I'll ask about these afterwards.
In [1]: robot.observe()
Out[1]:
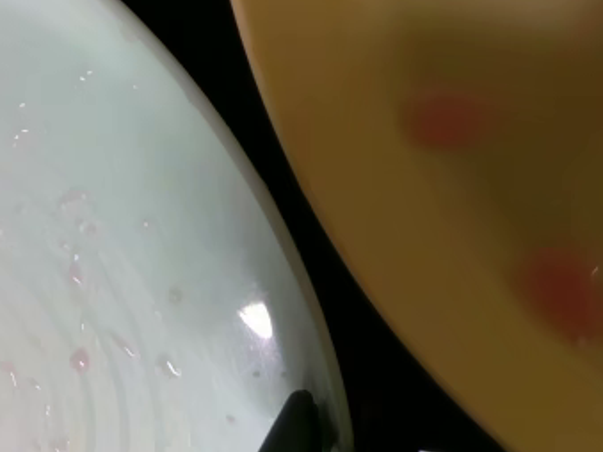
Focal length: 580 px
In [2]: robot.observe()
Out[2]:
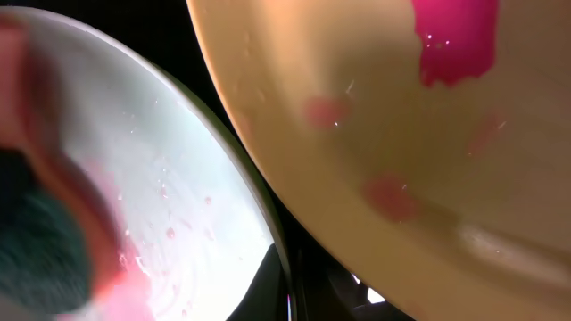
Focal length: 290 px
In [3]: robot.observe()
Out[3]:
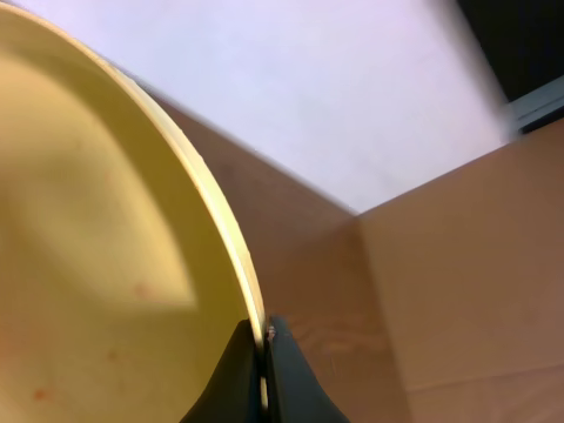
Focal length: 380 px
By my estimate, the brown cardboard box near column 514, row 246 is 0.757 m from the camera.
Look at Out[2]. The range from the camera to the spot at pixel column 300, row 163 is 0.086 m.
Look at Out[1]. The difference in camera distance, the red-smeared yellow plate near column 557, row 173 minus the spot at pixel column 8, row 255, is -0.032 m.
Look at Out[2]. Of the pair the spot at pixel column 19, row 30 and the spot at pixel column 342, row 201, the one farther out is the spot at pixel column 19, row 30.
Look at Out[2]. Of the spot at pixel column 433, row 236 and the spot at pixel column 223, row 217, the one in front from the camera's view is the spot at pixel column 433, row 236.
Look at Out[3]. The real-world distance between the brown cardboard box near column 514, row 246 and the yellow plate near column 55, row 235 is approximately 0.816 m.
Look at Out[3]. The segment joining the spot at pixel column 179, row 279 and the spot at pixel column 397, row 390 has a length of 0.782 m.
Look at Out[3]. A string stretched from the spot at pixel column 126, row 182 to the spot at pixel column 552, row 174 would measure 0.848 m.
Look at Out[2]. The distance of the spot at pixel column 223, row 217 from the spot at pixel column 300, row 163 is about 0.038 m.
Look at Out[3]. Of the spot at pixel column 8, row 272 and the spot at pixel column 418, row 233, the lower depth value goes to the spot at pixel column 8, row 272.
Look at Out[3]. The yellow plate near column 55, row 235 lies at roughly 0.132 m from the camera.
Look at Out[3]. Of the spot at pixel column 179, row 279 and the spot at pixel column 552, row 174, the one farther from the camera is the spot at pixel column 552, row 174.
